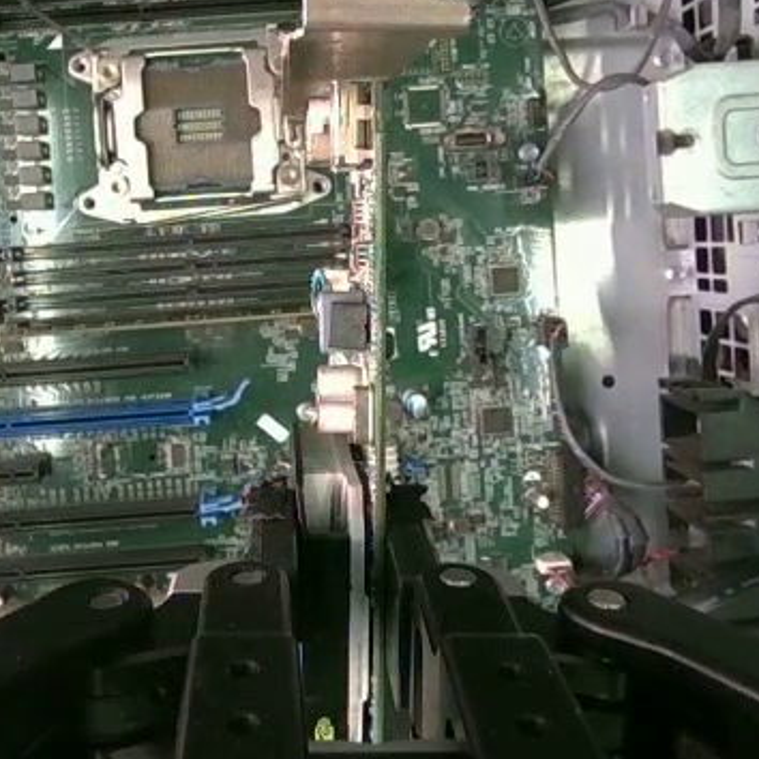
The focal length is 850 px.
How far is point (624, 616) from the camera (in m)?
0.100
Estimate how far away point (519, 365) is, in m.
0.352
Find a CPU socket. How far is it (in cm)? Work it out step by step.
Position in the image: (194, 142)
Edges: (192, 36), (205, 213)
Size in pixels = sqrt((205 - 192)^2 + (213 - 36)^2) = 177 px
True size ≈ 7.2 cm
Distance = focal length * true size / size in pixels = 850 * 7.2 / 177 = 34.6 cm
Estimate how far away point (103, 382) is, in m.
0.348
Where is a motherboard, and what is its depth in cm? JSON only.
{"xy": [127, 292], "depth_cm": 34.6}
